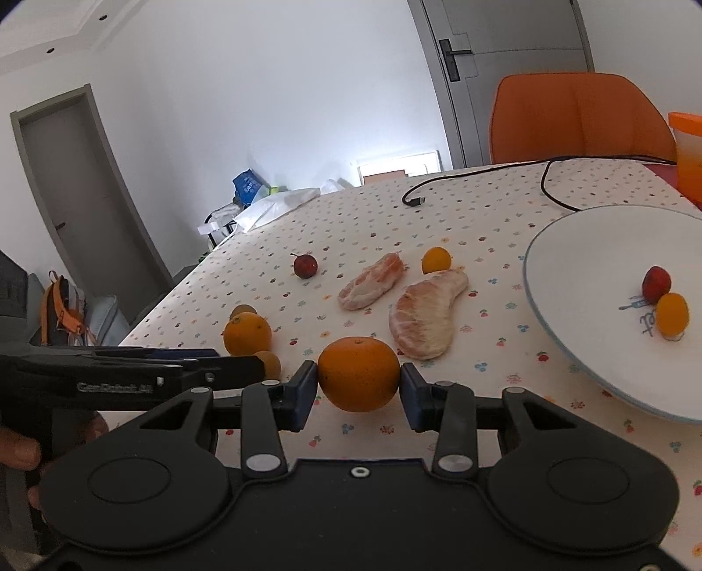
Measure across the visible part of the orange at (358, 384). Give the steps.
Physical size ≈ 3.1 cm
Edge pixels: (358, 337), (358, 412)
Size in the image = 412 - 337 = 75 px
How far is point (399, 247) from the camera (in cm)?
33.3
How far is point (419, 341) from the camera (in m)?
0.194
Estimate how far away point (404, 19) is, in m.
1.221
